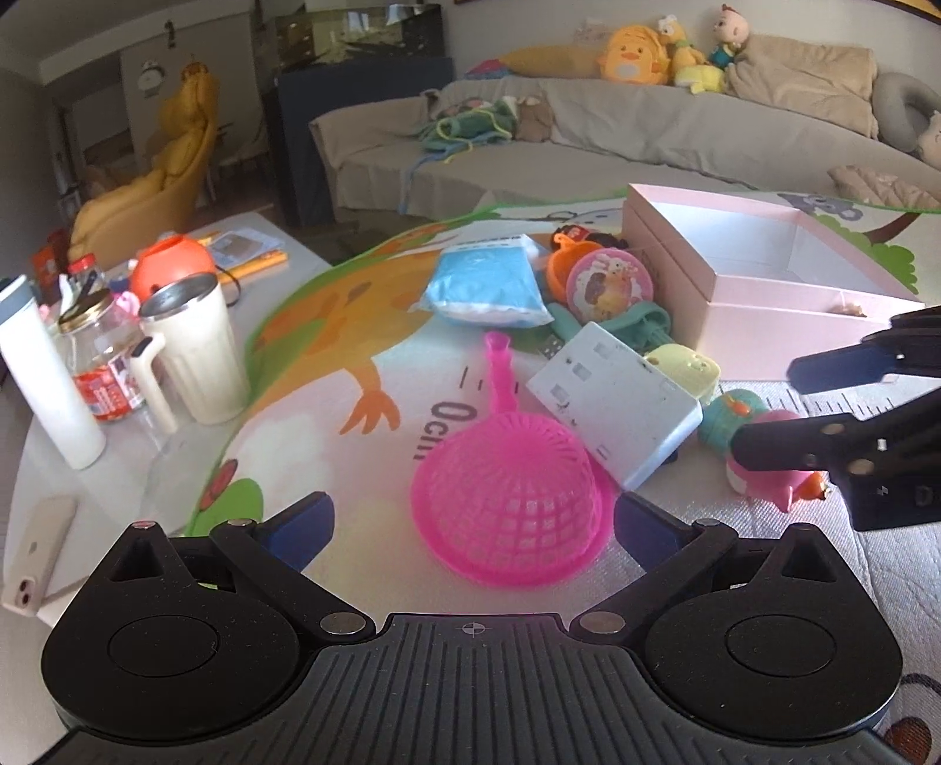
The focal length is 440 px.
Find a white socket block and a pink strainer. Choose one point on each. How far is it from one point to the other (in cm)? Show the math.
White socket block: pixel (617, 399), depth ≈ 18.9 cm
Pink strainer: pixel (509, 499), depth ≈ 15.2 cm
Offset in the image plane ≈ 6.2 cm
Depth offset = 18.9 − 15.2 = 3.7 cm
Distance = √(offset in the image plane² + depth offset²) = √(6.2² + 3.7²) = 7.2 cm
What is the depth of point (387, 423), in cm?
22.0
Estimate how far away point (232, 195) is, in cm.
306.5
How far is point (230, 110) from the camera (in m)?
2.91
